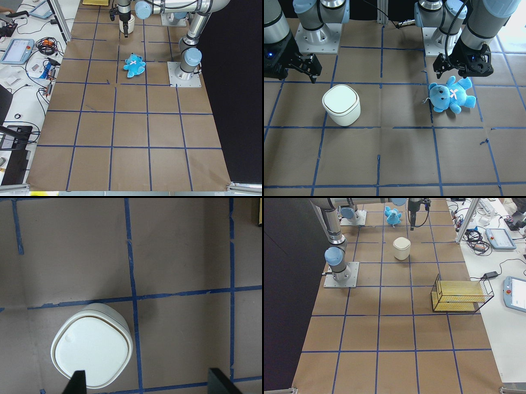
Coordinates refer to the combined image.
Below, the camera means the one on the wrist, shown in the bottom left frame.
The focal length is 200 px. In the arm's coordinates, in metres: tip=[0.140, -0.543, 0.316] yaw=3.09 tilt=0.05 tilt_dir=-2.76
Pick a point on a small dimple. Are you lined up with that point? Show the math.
Small dimple: pixel (69, 336)
Spot straight below the gripper: (129, 314)
Offset right in the picture ≈ -0.107 m
Offset up in the picture ≈ -0.015 m
Picture right, in the arm's axes = (cos(yaw), sin(yaw)) = (cos(3.09), sin(3.09)) = (-0.999, 0.052)
Picture up, in the arm's axes = (-sin(yaw), cos(yaw)) = (-0.052, -0.999)
Move = offset right * picture right + offset up * picture up = -0.107 * (-0.999, 0.052) + (-0.015) * (-0.052, -0.999) = (0.108, 0.009) m
New position = tip + move = (0.140, -0.543) + (0.108, 0.009) = (0.248, -0.534) m
Distance to move = sqrt(0.108^2 + 0.009^2) = 0.108 m
Lined up (within 0.02 m)? 0.108 >= 0.02, so no
